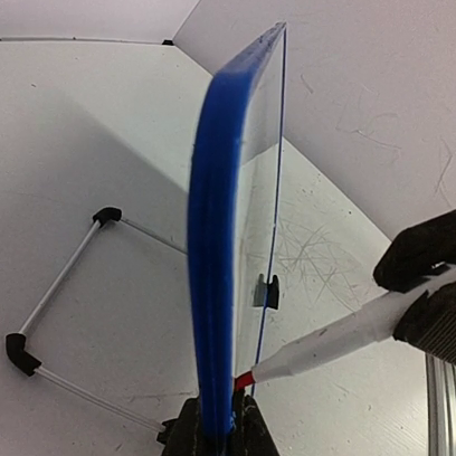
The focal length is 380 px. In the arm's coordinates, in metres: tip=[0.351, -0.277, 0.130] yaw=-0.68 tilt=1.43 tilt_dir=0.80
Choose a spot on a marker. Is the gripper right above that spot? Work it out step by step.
Marker: at (370, 324)
Where the gripper would land: (224, 409)
Error right in the image ≈ 0.009 m
Error up in the image ≈ 0.003 m
Image right, in the arm's axes = (cos(yaw), sin(yaw)) = (cos(-0.68), sin(-0.68)) = (0.778, -0.629)
Image up, in the arm's axes = (-sin(yaw), cos(yaw)) = (0.629, 0.778)
Move = error right × image right + error up × image up = 0.009 × (0.778, -0.629) + 0.003 × (0.629, 0.778) = (0.009, -0.003) m
Target = tip + move = (0.351, -0.277) + (0.009, -0.003) = (0.360, -0.280) m
Length of the move = √(0.009² + (-0.003)²) = 0.009 m
Lined up (within 0.02 m)? 0.009 < 0.02, so yes
